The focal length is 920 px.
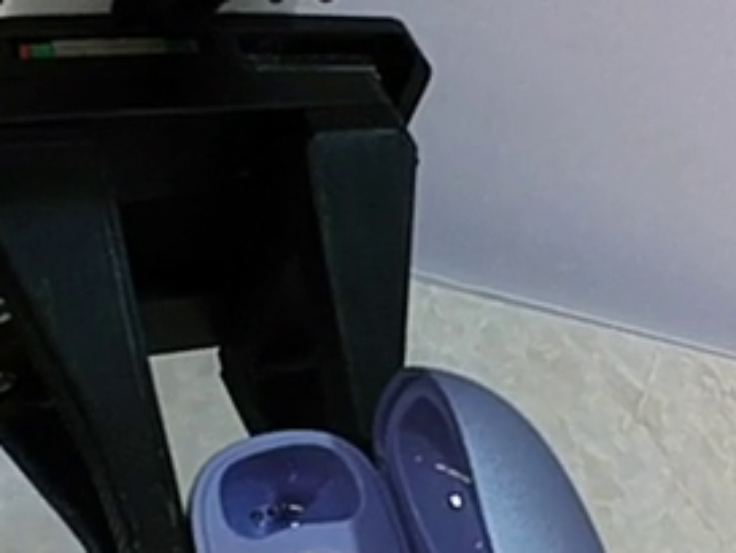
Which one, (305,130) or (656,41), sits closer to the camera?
(305,130)

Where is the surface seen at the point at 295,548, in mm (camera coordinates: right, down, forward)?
(-9, 33, 110)

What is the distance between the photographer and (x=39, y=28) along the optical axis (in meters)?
0.137

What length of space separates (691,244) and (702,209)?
3.5 centimetres

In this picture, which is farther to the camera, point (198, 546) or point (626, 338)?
point (626, 338)

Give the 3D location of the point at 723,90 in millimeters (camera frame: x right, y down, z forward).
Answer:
(237, -124, 574)

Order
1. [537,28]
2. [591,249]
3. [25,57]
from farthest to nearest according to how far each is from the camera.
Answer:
[591,249], [537,28], [25,57]

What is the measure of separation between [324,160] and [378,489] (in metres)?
0.052

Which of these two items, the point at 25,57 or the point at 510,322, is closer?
the point at 25,57

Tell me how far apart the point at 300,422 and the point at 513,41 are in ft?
1.459

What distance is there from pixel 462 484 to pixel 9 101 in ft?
0.273

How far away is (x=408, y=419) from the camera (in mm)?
116

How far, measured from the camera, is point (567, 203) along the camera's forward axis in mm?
640

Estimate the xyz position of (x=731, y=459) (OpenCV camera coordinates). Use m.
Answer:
(0.249, 0.124, 0.587)

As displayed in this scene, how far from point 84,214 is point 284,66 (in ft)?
0.165

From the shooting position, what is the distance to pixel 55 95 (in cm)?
12.9

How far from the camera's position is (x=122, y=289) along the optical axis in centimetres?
12.1

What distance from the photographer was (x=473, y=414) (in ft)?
0.353

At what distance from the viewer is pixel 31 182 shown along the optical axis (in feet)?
0.396

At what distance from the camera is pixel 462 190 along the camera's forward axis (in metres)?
0.633

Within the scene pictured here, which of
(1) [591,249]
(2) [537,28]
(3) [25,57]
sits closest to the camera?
(3) [25,57]

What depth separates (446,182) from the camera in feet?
2.061

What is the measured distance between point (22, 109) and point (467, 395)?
7.5 centimetres
